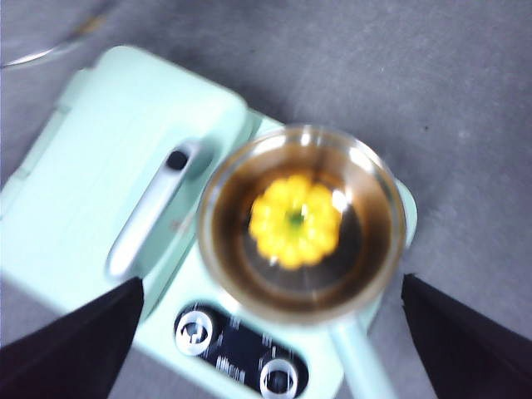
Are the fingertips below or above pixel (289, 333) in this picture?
above
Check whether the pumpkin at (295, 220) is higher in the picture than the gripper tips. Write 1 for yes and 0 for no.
1
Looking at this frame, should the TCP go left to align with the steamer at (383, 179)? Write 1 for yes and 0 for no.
0
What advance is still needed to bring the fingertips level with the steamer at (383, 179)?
14.7 centimeters
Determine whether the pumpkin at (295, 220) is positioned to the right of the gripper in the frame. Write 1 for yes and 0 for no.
1
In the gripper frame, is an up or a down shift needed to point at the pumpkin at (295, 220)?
down
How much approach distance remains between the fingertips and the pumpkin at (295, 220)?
17.5 centimeters
